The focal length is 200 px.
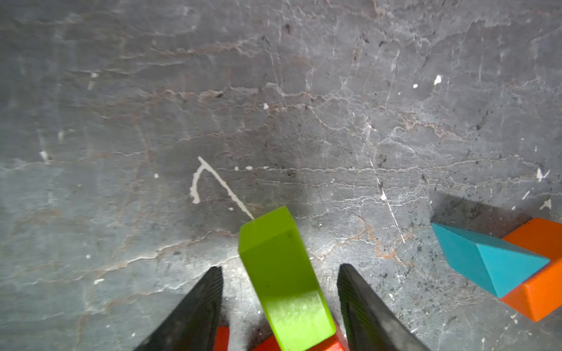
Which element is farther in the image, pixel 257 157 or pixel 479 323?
pixel 479 323

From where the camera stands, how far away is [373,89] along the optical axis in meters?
0.120

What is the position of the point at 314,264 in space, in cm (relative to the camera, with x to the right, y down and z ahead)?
(2.2, 5.8, 12.7)

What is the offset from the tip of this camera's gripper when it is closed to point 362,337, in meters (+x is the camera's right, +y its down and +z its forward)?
(0.026, 0.000, -0.033)

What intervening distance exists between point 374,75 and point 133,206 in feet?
0.514

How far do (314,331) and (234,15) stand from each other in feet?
0.522

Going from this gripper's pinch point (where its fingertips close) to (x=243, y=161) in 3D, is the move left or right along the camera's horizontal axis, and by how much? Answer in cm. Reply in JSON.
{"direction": "left", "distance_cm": 2.2}

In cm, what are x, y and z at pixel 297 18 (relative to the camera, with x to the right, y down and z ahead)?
(1.0, -7.8, 10.9)

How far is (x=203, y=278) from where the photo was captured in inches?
3.38

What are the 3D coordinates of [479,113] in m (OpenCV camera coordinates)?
(0.135, -0.035, 0.133)

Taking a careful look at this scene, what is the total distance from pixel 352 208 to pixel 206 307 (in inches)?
3.71

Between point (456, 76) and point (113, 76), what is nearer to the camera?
point (113, 76)

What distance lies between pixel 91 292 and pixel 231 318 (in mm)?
80

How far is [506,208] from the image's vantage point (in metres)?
0.144

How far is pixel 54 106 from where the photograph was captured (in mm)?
98

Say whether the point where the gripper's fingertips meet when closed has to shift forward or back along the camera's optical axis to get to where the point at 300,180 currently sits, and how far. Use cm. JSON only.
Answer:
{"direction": "forward", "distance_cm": 2.5}

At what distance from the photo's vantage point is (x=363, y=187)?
0.126 m

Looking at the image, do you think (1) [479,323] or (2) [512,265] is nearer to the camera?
(2) [512,265]

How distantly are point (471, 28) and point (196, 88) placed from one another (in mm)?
174

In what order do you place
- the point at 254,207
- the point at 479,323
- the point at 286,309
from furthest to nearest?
the point at 479,323
the point at 254,207
the point at 286,309

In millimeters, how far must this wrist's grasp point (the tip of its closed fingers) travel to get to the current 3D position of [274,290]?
5

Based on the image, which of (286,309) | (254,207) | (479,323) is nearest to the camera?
(286,309)

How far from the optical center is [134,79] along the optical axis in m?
0.102

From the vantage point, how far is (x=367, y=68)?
4.65 inches

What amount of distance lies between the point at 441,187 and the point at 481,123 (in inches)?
1.92

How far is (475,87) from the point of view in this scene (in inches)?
5.12

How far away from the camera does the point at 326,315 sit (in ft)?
0.326
